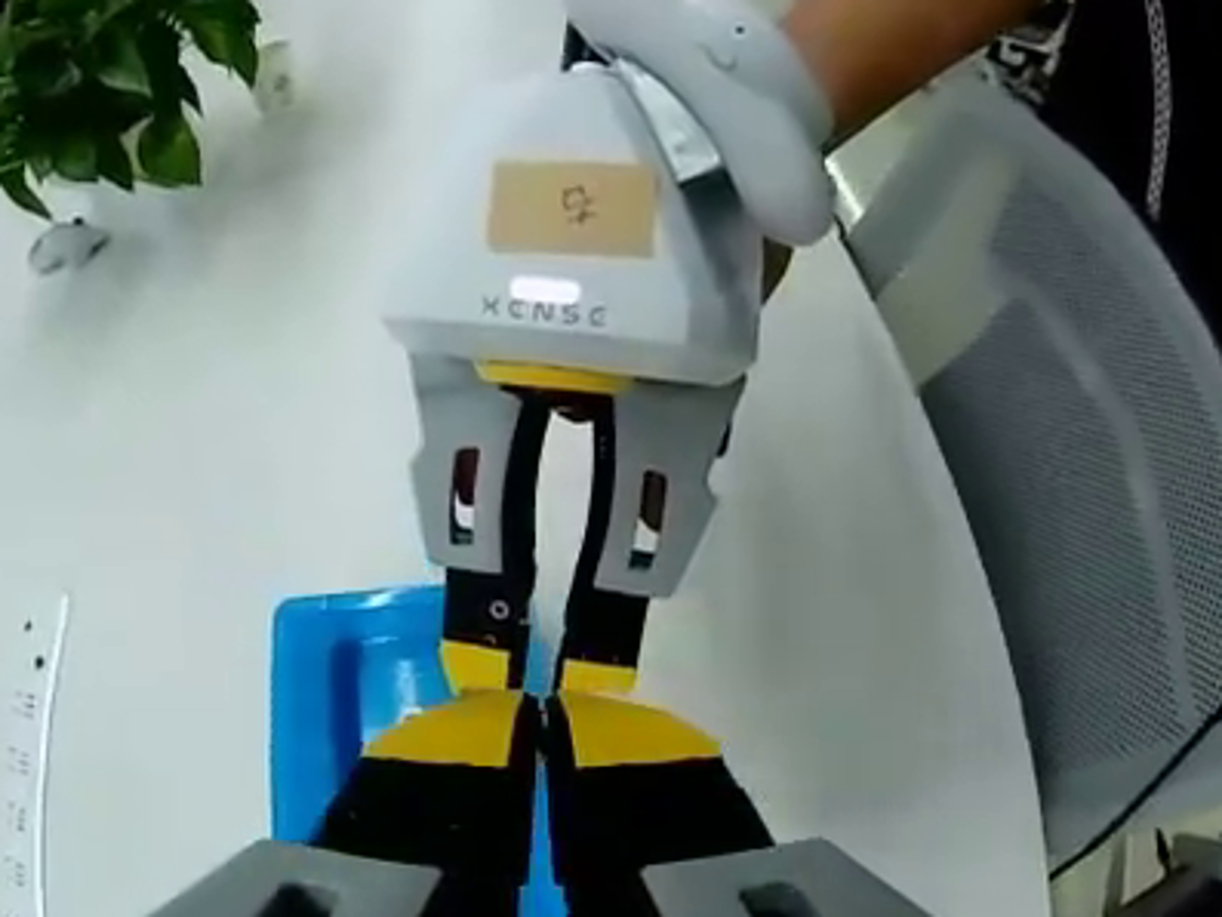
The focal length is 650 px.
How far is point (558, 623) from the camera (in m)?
0.312
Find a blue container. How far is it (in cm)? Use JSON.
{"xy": [355, 656], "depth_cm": 31.1}
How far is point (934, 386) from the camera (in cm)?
43.0
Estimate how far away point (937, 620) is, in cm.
27.6
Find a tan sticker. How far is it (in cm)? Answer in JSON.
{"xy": [595, 210], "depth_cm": 9.6}
